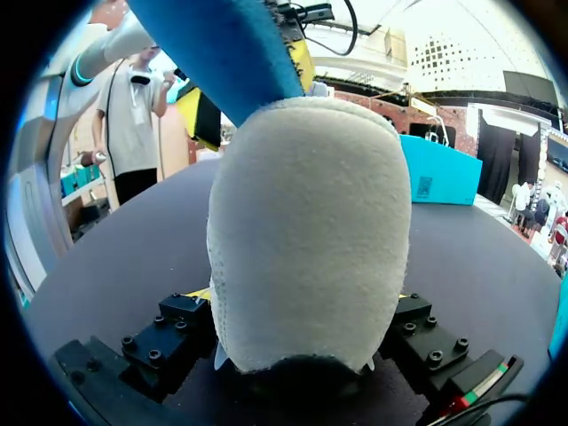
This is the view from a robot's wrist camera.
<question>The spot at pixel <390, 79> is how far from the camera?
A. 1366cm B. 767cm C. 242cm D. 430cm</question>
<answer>D</answer>
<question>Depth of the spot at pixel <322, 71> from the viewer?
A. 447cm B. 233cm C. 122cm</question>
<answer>A</answer>
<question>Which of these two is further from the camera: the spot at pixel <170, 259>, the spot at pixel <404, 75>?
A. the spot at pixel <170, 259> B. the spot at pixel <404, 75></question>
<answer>B</answer>
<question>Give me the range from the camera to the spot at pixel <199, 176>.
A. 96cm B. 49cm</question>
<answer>B</answer>
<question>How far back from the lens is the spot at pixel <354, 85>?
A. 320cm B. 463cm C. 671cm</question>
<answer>B</answer>
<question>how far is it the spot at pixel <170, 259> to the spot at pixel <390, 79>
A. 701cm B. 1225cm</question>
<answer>A</answer>
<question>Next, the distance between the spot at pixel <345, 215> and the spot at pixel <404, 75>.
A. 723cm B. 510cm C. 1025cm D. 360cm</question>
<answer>A</answer>
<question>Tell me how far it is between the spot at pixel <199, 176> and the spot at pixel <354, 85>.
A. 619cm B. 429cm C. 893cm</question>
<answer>A</answer>
